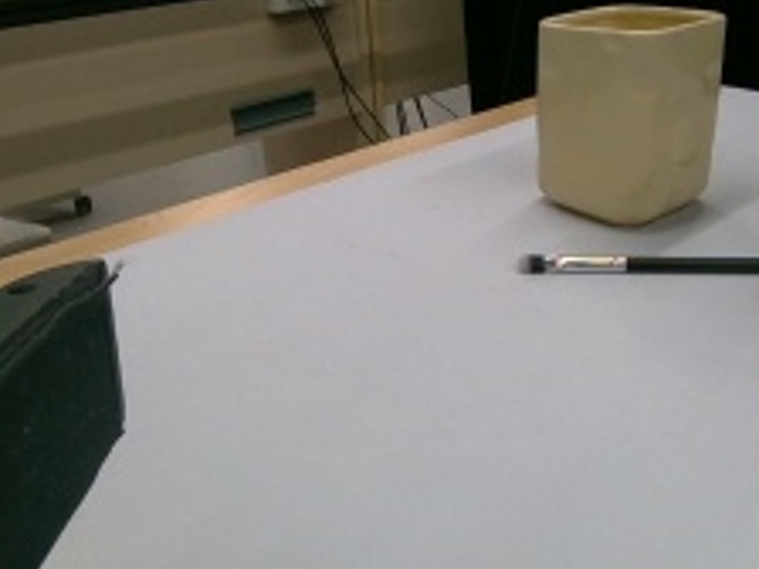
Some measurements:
(1) how far away is the brush at (686, 269) from the cup at (628, 110)
(in metres)
Solution: 0.087 meters
(2) width of the cup in metres?
Solution: 0.099 meters
(3) what depth is the cup at
(in metres)
Solution: 0.382 meters
(4) Give me the range from the camera to the brush. (in metres)
Solution: 0.365 meters
